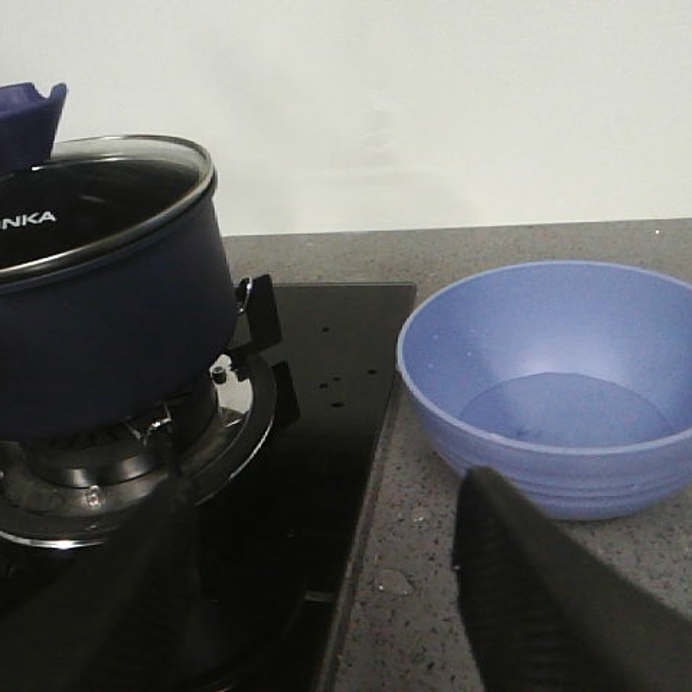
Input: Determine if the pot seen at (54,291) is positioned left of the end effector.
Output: Yes
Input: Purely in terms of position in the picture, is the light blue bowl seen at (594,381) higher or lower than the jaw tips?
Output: Higher
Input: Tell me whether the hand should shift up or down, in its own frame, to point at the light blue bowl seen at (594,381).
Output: down
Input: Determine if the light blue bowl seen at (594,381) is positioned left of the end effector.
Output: No
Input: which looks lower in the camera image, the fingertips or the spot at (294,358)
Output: The fingertips
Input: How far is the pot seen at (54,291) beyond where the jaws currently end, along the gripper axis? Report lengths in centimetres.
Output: 16.9
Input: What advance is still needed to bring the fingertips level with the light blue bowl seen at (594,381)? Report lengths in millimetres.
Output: 245
